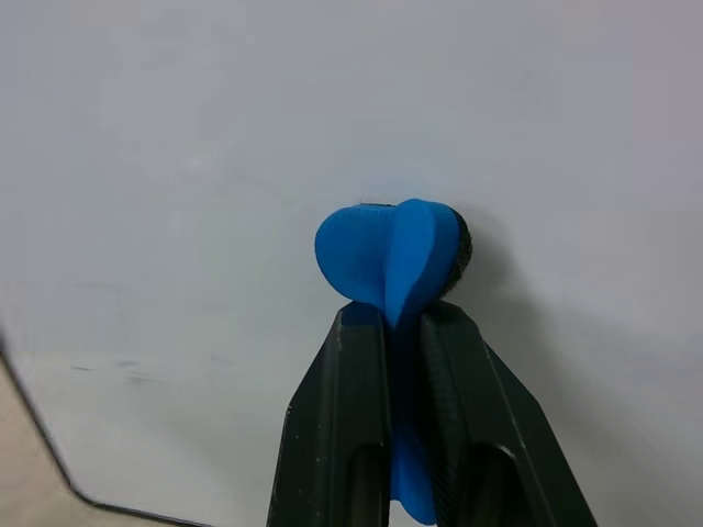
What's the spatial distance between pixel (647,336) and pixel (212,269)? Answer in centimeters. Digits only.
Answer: 10.9
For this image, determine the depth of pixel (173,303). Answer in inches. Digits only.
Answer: 5.3
